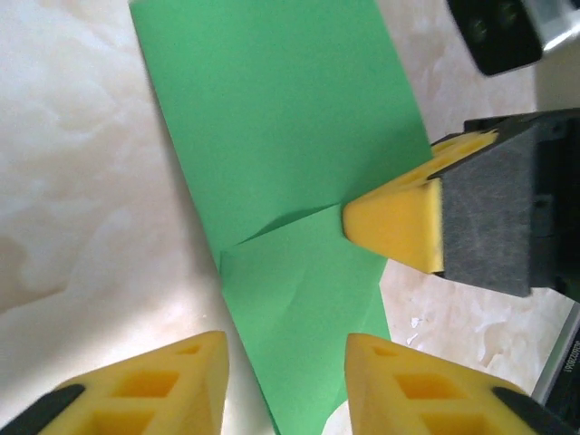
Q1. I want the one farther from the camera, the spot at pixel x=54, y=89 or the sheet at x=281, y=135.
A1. sheet at x=281, y=135

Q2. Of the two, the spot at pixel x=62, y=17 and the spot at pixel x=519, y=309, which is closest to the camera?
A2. spot at pixel x=62, y=17

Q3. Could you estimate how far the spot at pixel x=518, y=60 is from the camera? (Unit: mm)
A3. 139

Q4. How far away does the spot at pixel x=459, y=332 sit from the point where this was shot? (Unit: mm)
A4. 243

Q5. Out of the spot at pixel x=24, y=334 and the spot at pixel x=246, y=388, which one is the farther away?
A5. spot at pixel x=246, y=388

